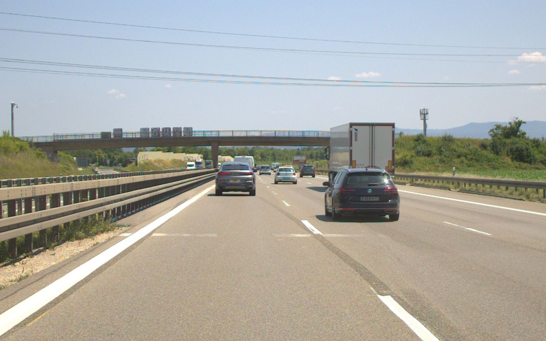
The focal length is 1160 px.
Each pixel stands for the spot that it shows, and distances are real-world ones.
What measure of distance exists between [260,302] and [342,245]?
8762 mm

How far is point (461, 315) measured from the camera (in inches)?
460

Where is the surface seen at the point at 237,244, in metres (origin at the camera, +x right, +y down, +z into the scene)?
(-0.65, 1.35, 21.31)

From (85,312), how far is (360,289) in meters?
3.72

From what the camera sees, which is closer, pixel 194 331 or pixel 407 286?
pixel 194 331

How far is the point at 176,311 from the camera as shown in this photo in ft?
38.9

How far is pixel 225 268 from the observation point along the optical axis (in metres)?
16.6

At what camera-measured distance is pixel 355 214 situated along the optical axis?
30162mm

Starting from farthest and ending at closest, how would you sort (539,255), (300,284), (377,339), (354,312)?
(539,255) → (300,284) → (354,312) → (377,339)

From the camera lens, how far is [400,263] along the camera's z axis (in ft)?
57.5

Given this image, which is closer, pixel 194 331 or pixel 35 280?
pixel 194 331

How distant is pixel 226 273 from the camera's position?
15910mm

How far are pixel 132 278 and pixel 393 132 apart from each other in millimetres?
51397

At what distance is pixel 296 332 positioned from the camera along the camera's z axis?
10.4 metres

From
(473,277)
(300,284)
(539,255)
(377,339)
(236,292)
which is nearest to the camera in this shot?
(377,339)

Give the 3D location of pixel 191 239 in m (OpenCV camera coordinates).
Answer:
(-1.59, 1.33, 22.61)

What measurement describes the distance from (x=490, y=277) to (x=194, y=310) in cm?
524

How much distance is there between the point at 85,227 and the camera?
23.4 m

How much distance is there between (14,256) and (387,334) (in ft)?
31.6

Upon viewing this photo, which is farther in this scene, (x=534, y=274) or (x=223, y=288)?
(x=534, y=274)

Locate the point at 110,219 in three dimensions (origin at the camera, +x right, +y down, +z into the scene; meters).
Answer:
(-3.64, 1.08, 26.02)

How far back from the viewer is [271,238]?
23.0 m

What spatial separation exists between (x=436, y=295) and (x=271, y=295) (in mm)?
1901
